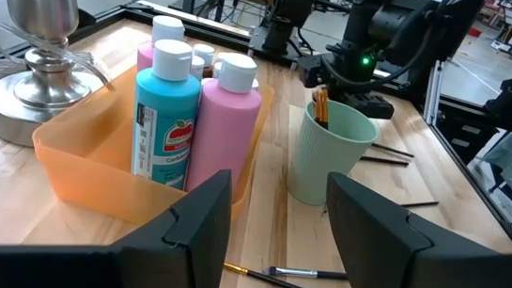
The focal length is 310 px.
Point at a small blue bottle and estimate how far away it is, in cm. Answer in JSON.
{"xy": [168, 88], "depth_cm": 22.1}
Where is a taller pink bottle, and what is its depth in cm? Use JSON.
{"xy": [230, 101], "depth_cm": 22.9}
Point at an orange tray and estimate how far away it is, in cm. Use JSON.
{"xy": [83, 142], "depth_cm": 32.3}
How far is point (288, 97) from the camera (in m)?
0.60
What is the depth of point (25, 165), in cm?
30.7
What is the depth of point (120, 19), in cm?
70.6
